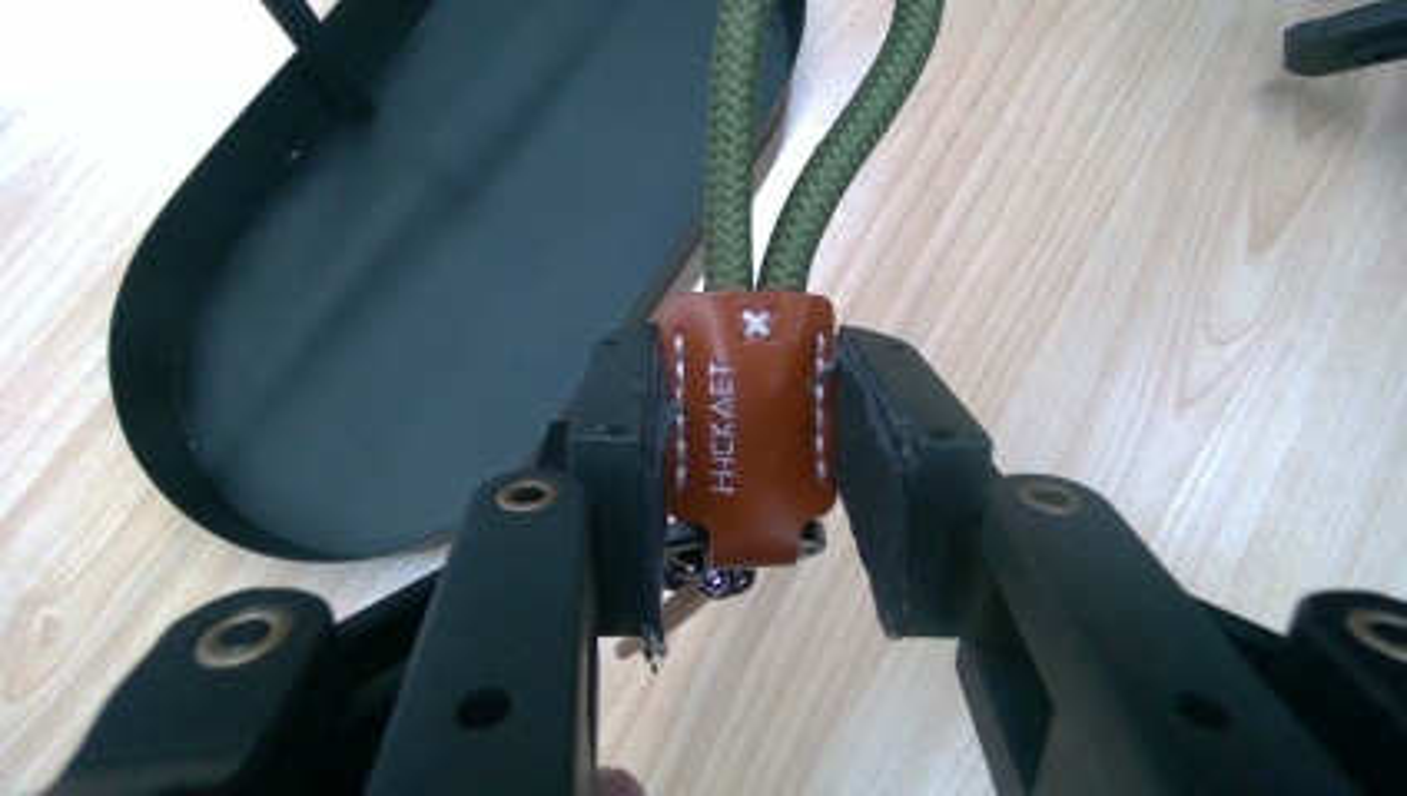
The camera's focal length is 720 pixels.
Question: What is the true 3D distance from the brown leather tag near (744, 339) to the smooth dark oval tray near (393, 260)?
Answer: 22.3 cm.

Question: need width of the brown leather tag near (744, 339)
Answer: 2.1 cm.

